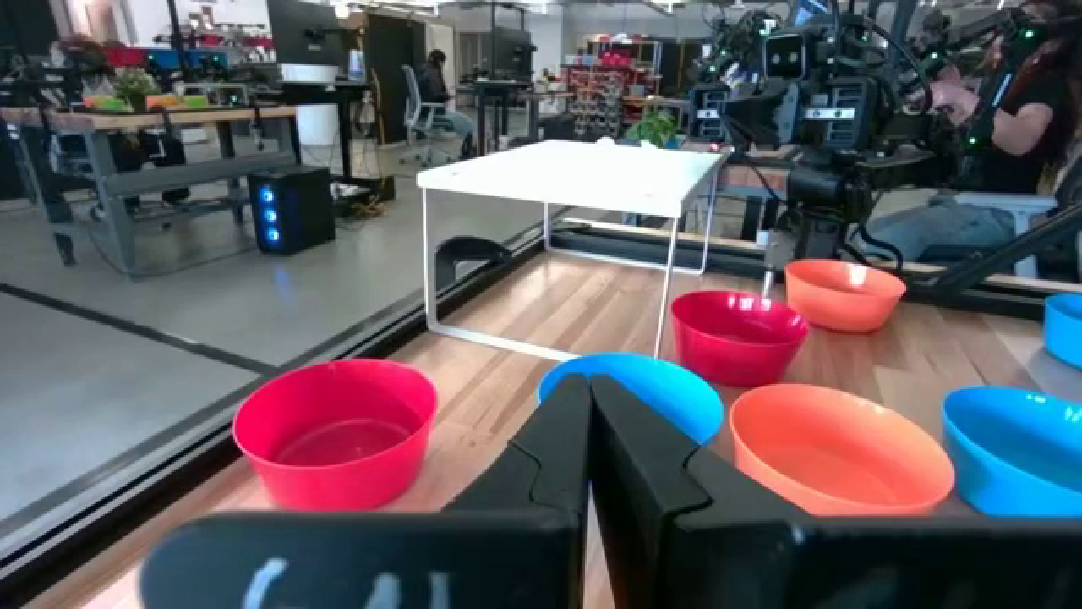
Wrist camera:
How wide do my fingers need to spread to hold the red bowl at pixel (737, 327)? 4 in
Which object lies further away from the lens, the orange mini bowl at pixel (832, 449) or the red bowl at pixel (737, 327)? The red bowl
